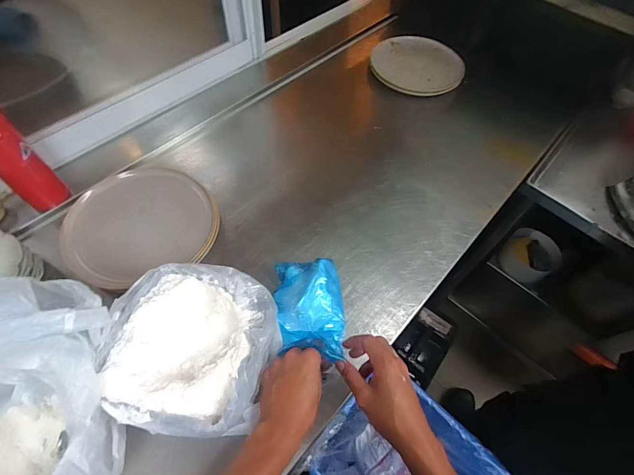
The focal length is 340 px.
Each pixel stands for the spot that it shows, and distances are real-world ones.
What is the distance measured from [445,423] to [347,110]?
32.11 inches

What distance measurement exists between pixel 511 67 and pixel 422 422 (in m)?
1.03

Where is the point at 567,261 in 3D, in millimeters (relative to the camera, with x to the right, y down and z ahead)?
(771, 74, 1033)

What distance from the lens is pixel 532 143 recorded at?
2.843ft

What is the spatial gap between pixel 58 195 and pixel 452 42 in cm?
110.6

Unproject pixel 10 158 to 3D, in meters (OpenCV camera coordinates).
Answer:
(-0.503, -0.129, 0.573)

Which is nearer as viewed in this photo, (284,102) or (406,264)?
(406,264)

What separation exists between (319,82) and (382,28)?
0.33 meters

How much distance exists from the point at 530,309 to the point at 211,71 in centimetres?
126.5

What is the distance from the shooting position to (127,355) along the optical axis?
0.44m

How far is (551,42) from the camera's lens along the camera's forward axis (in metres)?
0.92

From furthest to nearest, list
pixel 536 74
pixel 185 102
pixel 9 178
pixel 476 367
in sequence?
1. pixel 476 367
2. pixel 536 74
3. pixel 185 102
4. pixel 9 178

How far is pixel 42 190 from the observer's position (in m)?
0.64

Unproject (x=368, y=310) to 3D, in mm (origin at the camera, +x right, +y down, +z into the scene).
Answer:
(93, 132, 615)

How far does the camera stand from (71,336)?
1.324 ft

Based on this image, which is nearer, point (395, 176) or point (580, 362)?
point (395, 176)

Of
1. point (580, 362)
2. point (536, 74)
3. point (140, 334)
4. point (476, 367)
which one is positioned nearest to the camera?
point (140, 334)

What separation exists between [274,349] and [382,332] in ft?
0.65

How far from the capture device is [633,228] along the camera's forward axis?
2.431 feet

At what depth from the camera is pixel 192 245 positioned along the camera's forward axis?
25.33 inches

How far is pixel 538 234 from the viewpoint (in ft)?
3.33

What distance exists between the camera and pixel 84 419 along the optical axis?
1.266 feet

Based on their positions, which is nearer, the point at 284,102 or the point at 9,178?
the point at 9,178
